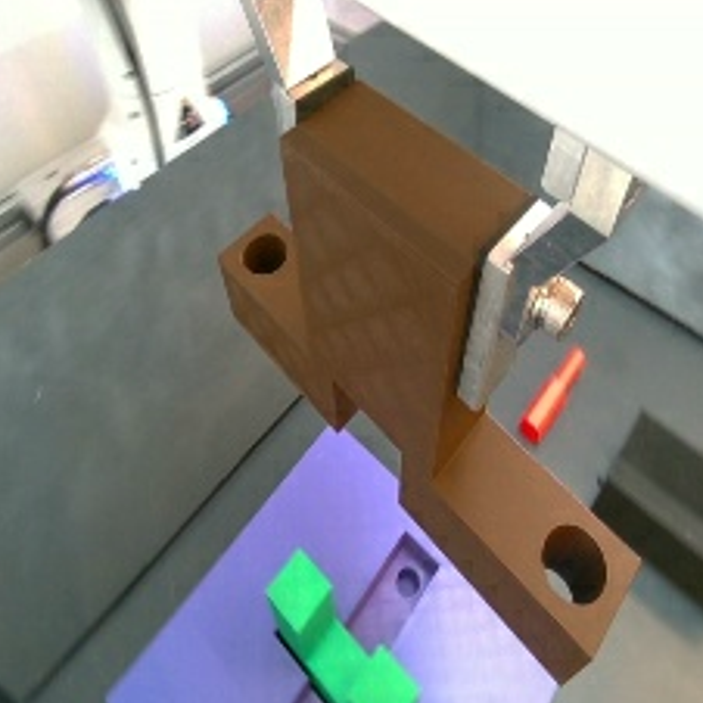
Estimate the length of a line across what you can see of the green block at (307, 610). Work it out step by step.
Physical size ≈ 4.2 cm
Opposite edges: (277, 580), (325, 629)
Size in the image = √((325 - 277)² + (629 - 580)²) = 69 px
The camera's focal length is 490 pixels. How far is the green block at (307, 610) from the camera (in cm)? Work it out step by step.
Depth = focal length · physical size / size in the image = 490 · 4.2 / 69 = 29.8 cm
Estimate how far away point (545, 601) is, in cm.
15.6
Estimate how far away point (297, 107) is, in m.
0.141
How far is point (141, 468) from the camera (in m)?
0.418
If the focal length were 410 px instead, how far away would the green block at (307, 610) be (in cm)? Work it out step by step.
Depth = focal length · physical size / size in the image = 410 · 4.2 / 69 = 25.0 cm
